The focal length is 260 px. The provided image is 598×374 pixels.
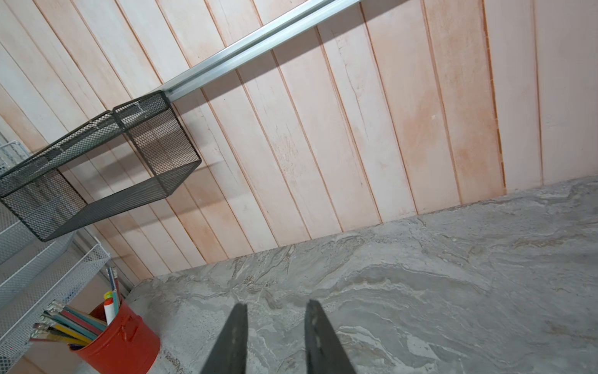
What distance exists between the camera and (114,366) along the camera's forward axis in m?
0.43

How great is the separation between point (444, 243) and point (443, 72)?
251 mm

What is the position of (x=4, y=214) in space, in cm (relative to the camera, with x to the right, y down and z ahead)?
(-64.7, 5.8, 51.6)

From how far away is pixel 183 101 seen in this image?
46.0 centimetres

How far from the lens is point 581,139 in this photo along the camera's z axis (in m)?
0.42

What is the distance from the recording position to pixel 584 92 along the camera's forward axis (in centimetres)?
39.3

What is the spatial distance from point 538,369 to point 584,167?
0.33 m

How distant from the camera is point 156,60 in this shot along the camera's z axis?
42.8 centimetres

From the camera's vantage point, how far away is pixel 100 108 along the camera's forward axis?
0.48 meters

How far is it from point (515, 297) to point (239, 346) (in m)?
0.40

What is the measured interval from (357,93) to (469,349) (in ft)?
1.14

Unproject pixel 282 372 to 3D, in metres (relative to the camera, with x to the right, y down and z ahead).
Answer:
(-0.026, 0.243, 0.380)

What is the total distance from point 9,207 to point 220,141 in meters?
0.40

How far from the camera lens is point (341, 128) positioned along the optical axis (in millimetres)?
455

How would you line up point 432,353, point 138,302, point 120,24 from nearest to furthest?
1. point 432,353
2. point 120,24
3. point 138,302

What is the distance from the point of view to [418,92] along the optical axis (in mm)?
414

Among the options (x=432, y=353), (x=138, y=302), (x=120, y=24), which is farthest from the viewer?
(x=138, y=302)

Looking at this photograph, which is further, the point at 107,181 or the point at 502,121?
the point at 107,181

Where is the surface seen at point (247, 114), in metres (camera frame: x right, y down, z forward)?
(-0.096, -0.125, 0.460)

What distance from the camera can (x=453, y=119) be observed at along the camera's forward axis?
429mm

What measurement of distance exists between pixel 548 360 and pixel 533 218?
20.0cm

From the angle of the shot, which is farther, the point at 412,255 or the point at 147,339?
the point at 147,339

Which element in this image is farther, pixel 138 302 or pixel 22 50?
pixel 138 302
